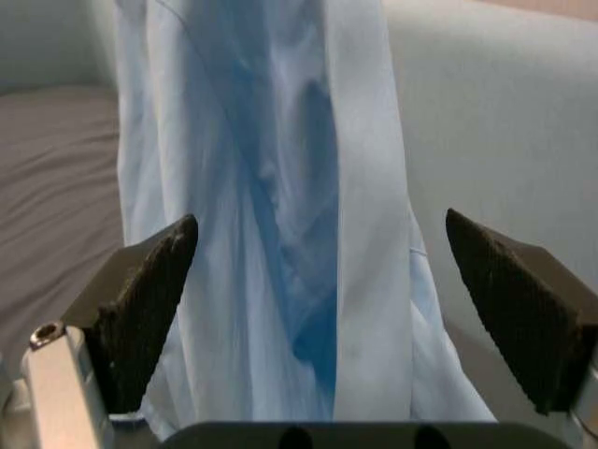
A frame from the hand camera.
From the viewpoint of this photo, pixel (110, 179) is 647mm away.
